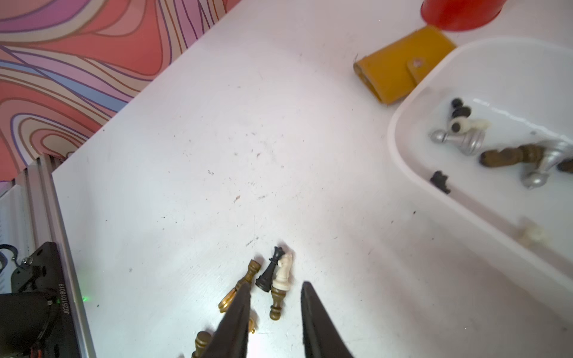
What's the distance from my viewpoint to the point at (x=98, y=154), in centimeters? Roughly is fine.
37 centimeters.

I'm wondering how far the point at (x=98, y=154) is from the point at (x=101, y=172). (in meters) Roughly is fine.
0.05 meters.

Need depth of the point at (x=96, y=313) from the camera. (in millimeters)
253 millimeters.

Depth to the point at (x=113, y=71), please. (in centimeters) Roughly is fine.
42 centimeters.

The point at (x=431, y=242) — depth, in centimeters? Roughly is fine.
19 centimeters.

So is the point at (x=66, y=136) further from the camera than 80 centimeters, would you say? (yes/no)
No.

